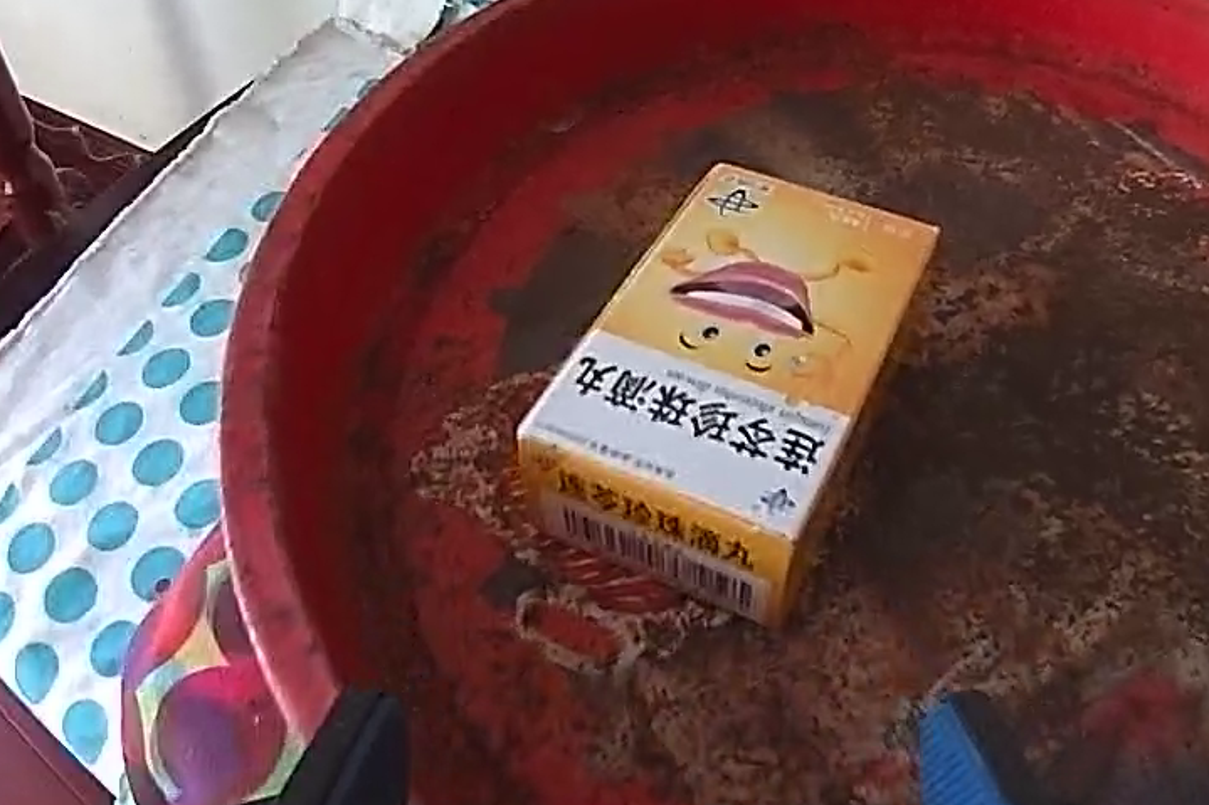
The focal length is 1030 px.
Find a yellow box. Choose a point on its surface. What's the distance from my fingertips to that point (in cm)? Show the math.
Where the fingertips would meet: at (658, 694), depth ≈ 13.1 cm
Yellow box: at (730, 387), depth ≈ 17.9 cm
Ahead = object depth − fingertip depth = 17.9 − 13.1 = 4.8 cm
Right of the fingertips ≈ 1.2 cm
Down from the fingertips ≈ -4.1 cm
Distance = √(ahead² + right² + down²) = √(4.8² + 1.2² + (-4.1)²) = 6.4 cm
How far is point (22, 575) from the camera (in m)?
0.361
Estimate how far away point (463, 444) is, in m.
0.209
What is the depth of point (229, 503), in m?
0.154
